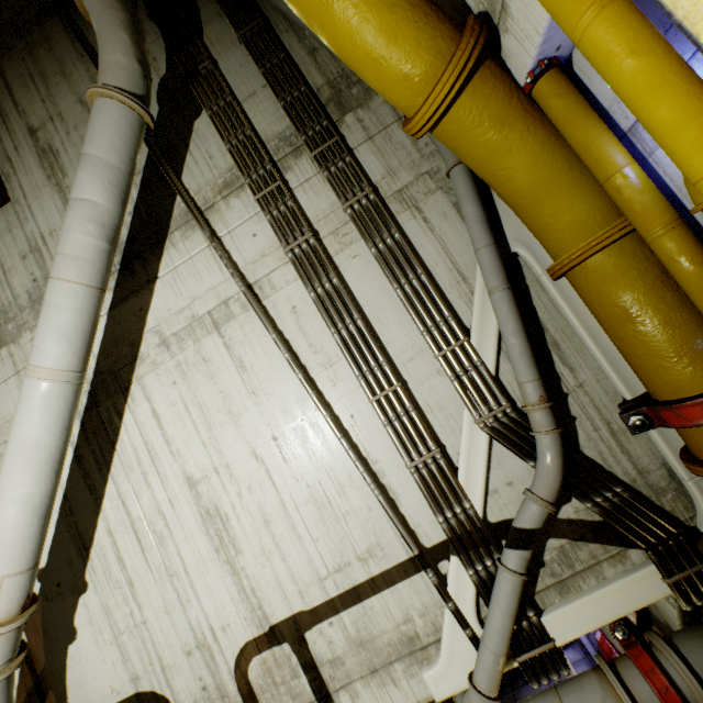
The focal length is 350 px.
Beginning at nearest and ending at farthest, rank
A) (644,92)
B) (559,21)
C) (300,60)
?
(644,92) → (559,21) → (300,60)

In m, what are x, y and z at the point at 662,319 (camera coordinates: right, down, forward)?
(2.64, -0.27, 2.97)

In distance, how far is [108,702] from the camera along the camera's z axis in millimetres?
4445

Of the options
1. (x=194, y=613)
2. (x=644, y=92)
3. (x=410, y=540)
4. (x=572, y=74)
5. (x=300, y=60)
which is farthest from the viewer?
(x=300, y=60)

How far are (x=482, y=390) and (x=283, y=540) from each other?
296 cm

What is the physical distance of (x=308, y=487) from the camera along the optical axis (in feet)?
14.0

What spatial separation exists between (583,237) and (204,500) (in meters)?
5.10

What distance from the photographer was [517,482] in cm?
387

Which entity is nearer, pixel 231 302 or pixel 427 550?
pixel 427 550

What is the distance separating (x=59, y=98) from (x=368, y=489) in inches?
293

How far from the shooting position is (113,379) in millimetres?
4859

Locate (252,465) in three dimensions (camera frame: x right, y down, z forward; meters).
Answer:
(-1.25, 1.43, 4.41)

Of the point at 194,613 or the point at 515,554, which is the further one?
the point at 194,613

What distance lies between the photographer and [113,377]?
486 centimetres

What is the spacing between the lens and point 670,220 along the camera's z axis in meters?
2.64

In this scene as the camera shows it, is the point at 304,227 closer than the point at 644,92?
No

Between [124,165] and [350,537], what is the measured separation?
4887 millimetres

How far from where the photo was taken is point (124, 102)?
3.73 meters

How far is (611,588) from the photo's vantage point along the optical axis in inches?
139

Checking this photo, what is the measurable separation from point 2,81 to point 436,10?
7.19 m

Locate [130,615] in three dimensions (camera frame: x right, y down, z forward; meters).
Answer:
(-2.84, 3.38, 4.50)

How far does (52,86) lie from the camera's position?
5.54 m

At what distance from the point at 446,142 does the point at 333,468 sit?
3713 millimetres
